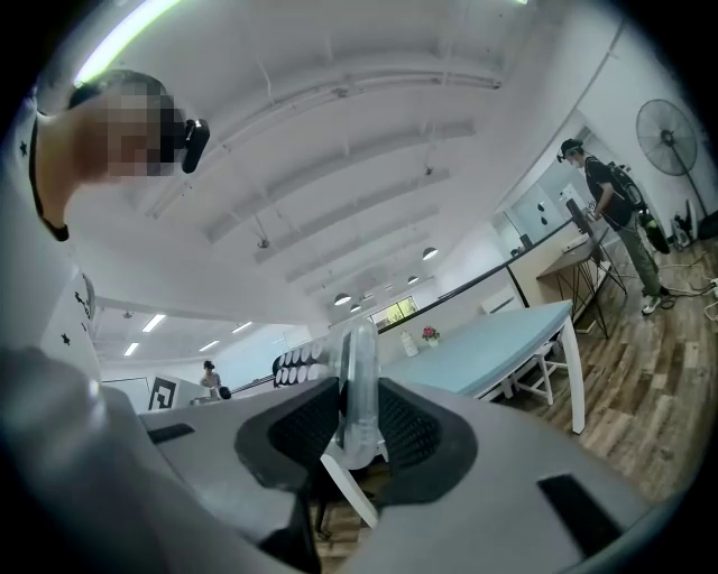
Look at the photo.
Query: How much farther off is the point at column 465, row 248 than the calculator at column 359, row 392? Answer in a sentence.
Result: The distance from the camera to the point at column 465, row 248 exceeds that to the calculator at column 359, row 392 by 4.97 meters.
Query: depth from camera for the point at column 430, row 164
Answer in a sentence.
Result: Seen from the camera, the point at column 430, row 164 lies at a depth of 3.19 meters.
Query: What's the z-distance of the point at column 257, row 351 from the camera? Answer in a sentence.
Result: Measured from the camera, the point at column 257, row 351 is 5.22 meters away.
